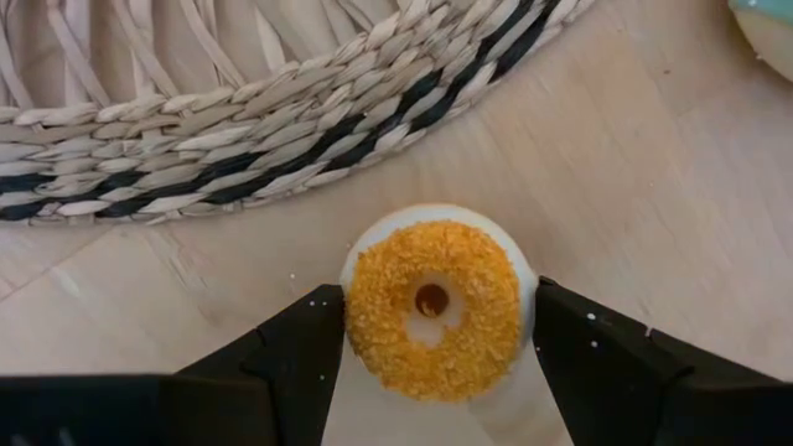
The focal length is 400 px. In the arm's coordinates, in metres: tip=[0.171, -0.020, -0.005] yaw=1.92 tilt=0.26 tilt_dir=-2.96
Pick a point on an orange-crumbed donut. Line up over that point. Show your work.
Orange-crumbed donut: at (433, 309)
Going straight down, the gripper lands at: (437, 293)
Error right in the image ≈ -0.004 m
Error up in the image ≈ -0.001 m
Image right, in the arm's axes = (cos(yaw), sin(yaw)) = (cos(1.92), sin(1.92)) = (-0.342, 0.940)
Image up, in the arm's axes = (-sin(yaw), cos(yaw)) = (-0.940, -0.342)
Move = error right × image right + error up × image up = -0.004 × (-0.342, 0.940) + (-0.001) × (-0.940, -0.342) = (0.002, -0.003) m
Target = tip + move = (0.171, -0.020) + (0.002, -0.003) = (0.173, -0.023) m
Distance to move = √(0.002² + (-0.003)²) = 0.004 m
Lined up before moving (within 0.02 m)? 0.004 < 0.02, so yes
